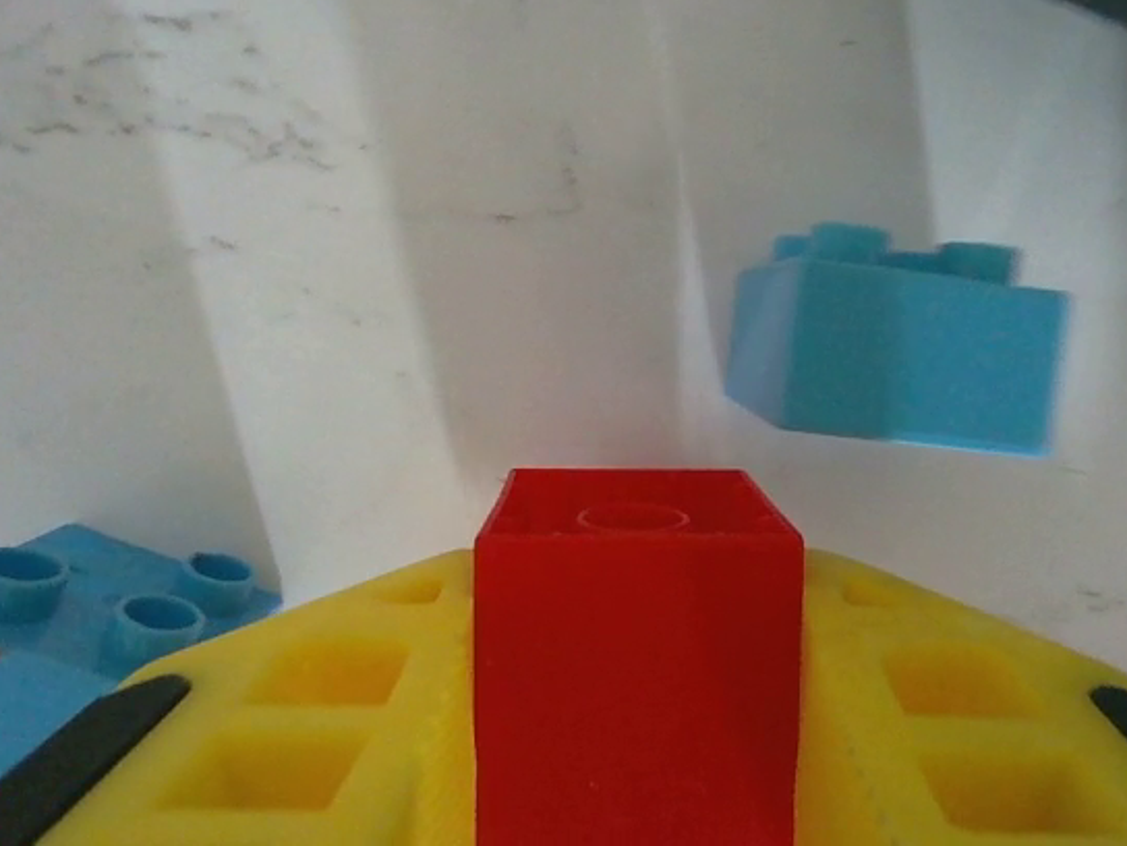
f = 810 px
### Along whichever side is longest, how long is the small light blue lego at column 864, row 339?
~1.6 inches

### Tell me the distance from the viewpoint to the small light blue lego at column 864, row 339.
~3.5 inches

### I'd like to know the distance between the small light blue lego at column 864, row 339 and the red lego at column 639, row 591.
~1.5 inches

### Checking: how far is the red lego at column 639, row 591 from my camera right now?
~2.8 inches

